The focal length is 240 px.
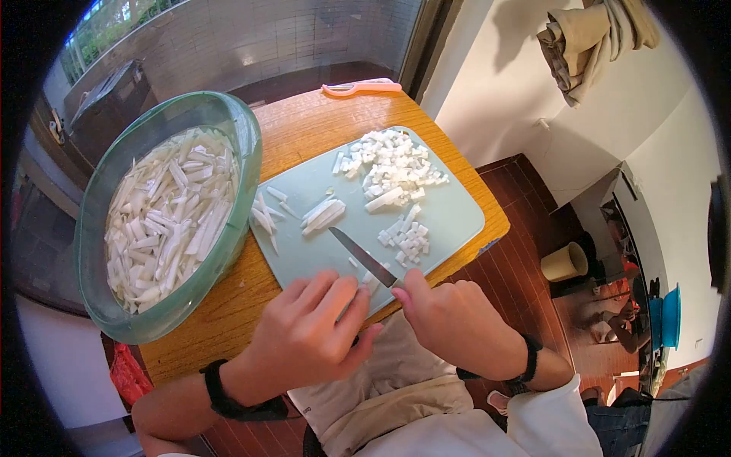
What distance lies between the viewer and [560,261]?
3.536ft

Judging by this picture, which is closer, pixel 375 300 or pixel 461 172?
pixel 375 300

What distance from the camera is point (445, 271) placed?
289mm

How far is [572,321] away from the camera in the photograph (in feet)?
3.772

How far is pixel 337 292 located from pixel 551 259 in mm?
1495

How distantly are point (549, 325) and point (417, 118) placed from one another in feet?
5.030

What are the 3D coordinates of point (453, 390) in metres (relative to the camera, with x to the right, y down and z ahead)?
(0.187, 0.344, 0.418)

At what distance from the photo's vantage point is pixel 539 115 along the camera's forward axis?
0.951m

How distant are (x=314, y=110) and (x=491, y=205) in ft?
1.107

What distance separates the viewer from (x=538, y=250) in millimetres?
1329

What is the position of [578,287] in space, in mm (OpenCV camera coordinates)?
(1570, 387, 1210)

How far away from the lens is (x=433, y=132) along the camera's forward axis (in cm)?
37.8

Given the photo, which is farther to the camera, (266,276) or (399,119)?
(399,119)

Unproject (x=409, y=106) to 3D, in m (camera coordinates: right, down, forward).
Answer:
(0.076, -0.250, 0.399)

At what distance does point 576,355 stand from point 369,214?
1962mm

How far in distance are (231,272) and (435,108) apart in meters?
0.651

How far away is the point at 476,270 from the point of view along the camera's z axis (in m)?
1.082

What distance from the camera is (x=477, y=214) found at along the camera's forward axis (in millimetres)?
325

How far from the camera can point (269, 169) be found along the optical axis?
0.300 metres

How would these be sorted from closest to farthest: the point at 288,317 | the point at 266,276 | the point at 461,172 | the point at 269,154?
the point at 288,317, the point at 266,276, the point at 269,154, the point at 461,172

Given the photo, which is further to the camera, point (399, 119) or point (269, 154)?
point (399, 119)

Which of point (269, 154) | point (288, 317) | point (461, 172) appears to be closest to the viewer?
point (288, 317)

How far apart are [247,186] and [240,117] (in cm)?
8.8
